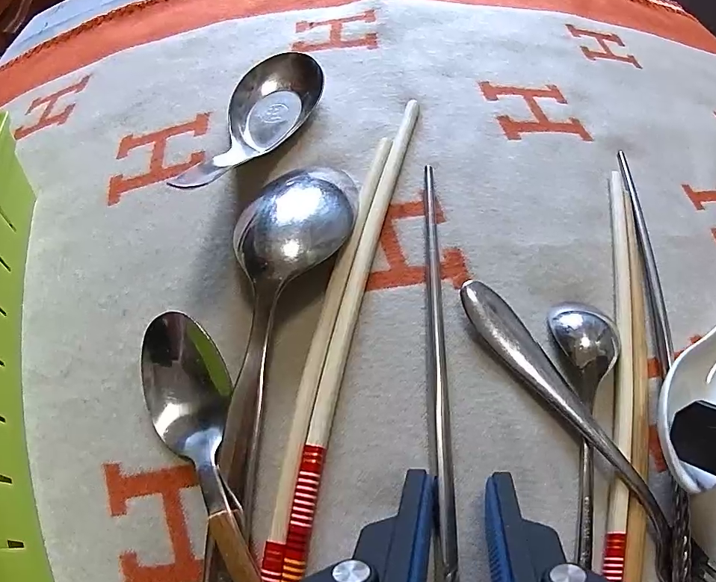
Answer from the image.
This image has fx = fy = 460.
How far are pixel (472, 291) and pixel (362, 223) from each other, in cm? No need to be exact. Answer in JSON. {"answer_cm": 4}
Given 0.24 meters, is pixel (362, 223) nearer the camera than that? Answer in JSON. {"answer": true}
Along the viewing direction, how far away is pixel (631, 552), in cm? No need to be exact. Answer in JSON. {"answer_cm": 10}
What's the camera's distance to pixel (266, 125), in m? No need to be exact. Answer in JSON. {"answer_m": 0.19}
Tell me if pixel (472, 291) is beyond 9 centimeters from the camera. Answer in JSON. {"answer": true}
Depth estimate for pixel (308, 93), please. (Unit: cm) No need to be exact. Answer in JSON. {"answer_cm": 19}
